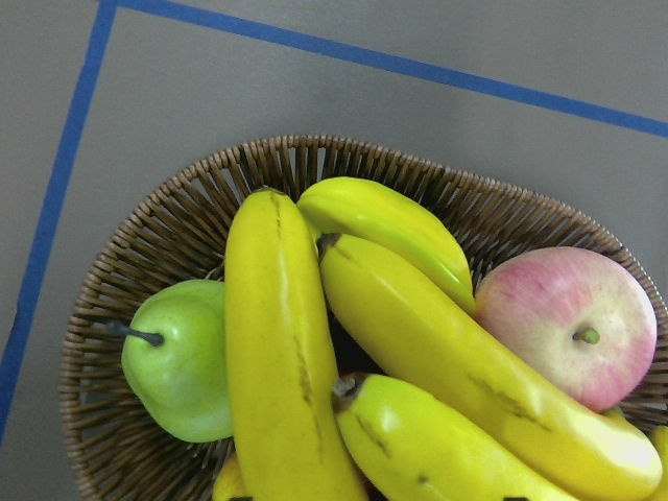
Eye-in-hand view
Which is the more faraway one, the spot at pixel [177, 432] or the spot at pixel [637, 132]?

The spot at pixel [637, 132].

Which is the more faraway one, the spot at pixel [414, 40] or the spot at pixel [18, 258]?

The spot at pixel [414, 40].

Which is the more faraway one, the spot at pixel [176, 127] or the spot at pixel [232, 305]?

The spot at pixel [176, 127].

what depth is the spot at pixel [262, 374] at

About 17cm.

